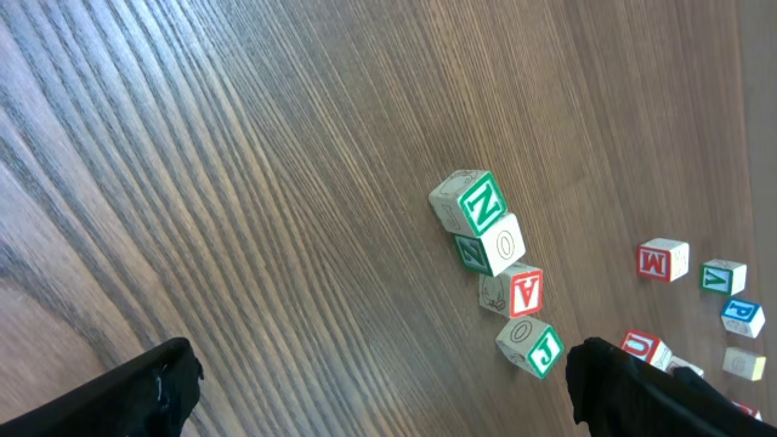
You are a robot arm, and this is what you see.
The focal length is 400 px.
Query: The green-faced cube at column 724, row 273 is staying where it is; to get the red-faced cube at column 511, row 290 there, must it go farther from the camera or closer to it?
Result: Farther.
Query: Is a finger opening of 0.7in wide enough for the red-faced cube at column 511, row 290?
Result: No.
Query: Horizontally in the photo, is the path from the red-faced cube at column 511, row 290 to the green-faced cube at column 724, row 273 to the right or to the left?
Result: Right.
Query: Is the blue-faced cube at column 743, row 316 to the right of the red-faced cube at column 511, row 290 or to the left of it, in the image?
Result: Right.
Query: to bring the red-faced cube at column 511, row 290 to the blue-faced cube at column 743, row 316, closer to camera or farther from camera?
Result: Farther.
